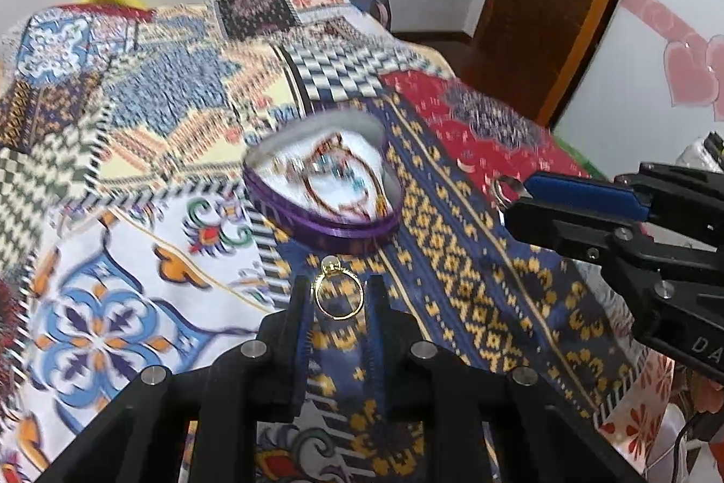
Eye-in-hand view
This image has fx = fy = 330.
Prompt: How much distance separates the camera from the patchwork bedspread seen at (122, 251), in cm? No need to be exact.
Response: 16 centimeters

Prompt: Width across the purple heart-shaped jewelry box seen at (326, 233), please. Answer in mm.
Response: 87 millimeters

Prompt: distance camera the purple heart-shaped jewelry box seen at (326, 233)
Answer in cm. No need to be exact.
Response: 18 centimeters

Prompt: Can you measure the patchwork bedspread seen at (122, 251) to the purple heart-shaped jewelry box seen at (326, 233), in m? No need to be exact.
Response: 0.12 meters

